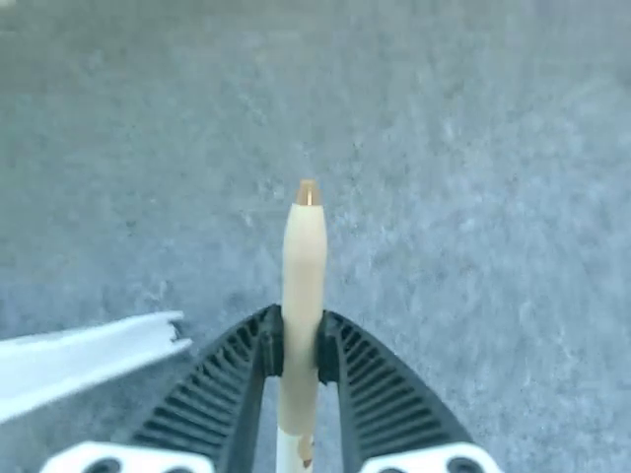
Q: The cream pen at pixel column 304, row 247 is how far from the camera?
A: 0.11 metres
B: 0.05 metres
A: A: 0.11 metres
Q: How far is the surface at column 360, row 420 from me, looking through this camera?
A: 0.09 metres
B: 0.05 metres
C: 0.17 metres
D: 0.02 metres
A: A: 0.09 metres
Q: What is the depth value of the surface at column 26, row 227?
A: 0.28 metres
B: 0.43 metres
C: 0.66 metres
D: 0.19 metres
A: A: 0.28 metres
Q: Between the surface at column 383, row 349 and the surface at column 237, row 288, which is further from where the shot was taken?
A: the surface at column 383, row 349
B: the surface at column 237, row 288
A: B: the surface at column 237, row 288
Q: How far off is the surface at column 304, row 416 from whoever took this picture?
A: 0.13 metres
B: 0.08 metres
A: A: 0.13 metres
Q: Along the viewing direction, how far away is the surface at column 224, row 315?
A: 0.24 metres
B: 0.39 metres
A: A: 0.24 metres
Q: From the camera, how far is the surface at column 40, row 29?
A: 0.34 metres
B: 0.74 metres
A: A: 0.34 metres
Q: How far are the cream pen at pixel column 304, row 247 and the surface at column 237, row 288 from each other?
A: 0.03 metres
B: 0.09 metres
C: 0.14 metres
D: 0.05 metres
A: C: 0.14 metres
